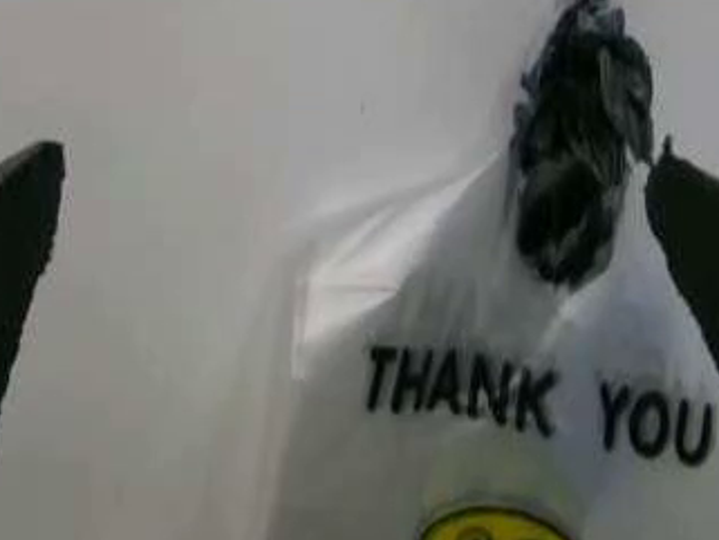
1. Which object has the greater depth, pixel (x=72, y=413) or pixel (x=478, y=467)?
Pixel (x=478, y=467).
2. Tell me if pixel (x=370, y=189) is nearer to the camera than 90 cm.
Yes.
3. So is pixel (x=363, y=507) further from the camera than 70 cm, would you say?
No.
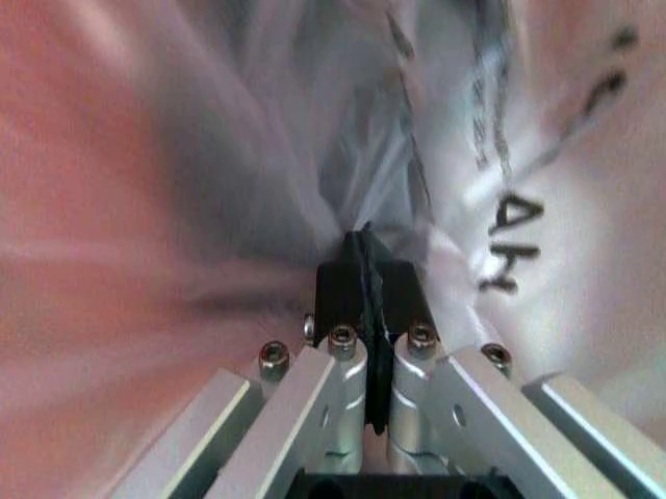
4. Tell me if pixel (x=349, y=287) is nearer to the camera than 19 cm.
Yes.
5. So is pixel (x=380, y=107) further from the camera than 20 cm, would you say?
No.
